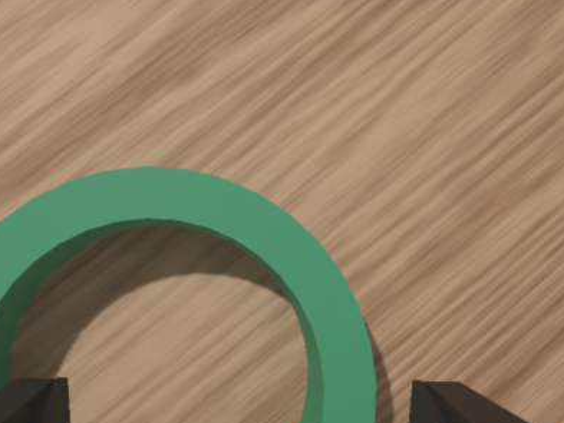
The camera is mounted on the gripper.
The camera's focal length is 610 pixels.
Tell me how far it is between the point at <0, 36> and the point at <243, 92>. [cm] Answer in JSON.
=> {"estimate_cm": 6.5}
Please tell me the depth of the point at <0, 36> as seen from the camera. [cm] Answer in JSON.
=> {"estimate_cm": 15.7}
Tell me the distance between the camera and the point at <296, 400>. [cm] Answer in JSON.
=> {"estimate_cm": 15.6}
